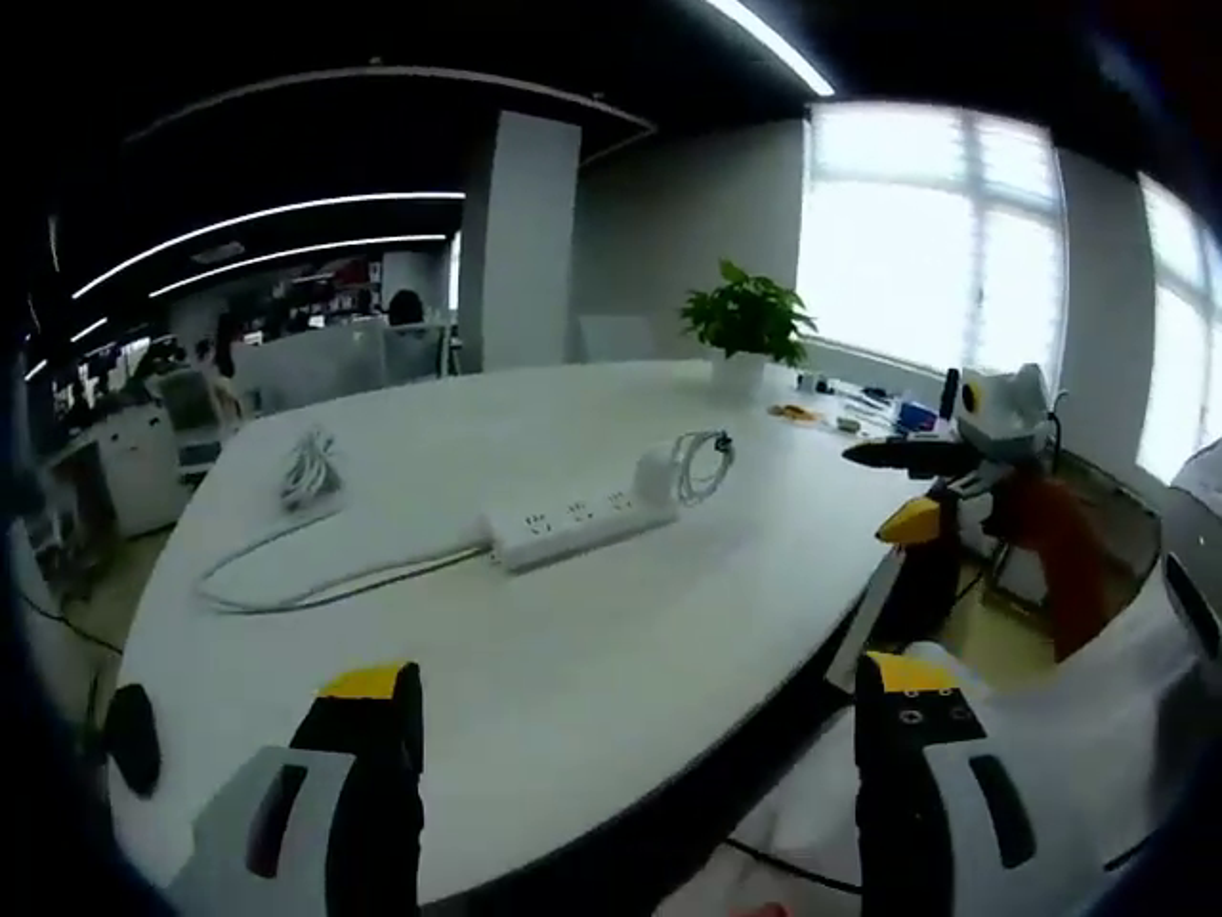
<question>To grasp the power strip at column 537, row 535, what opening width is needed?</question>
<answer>5 cm</answer>
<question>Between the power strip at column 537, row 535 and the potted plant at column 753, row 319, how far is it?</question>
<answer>85 cm</answer>
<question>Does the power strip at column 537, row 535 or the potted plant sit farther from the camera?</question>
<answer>the potted plant</answer>
